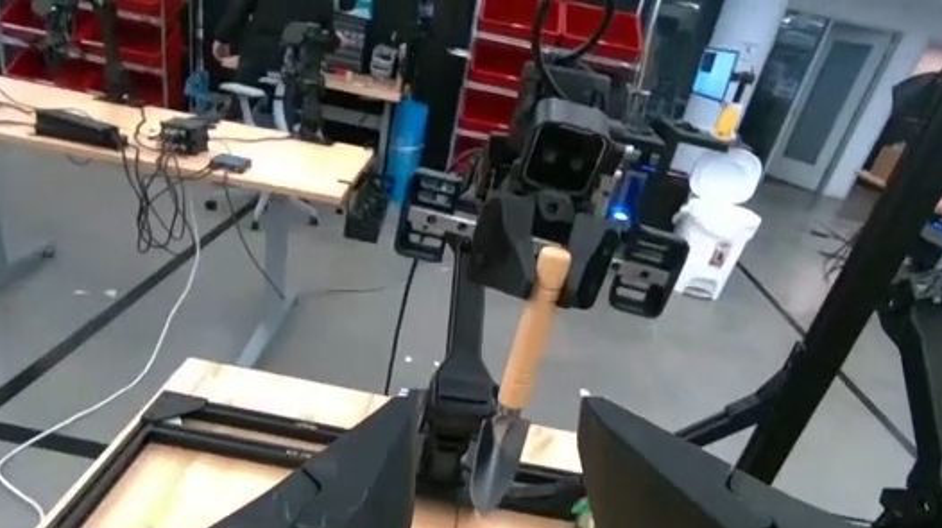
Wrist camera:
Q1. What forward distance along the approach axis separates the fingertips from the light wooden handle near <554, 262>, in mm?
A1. 194 millimeters

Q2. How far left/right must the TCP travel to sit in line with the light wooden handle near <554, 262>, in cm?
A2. 4.3 centimeters right

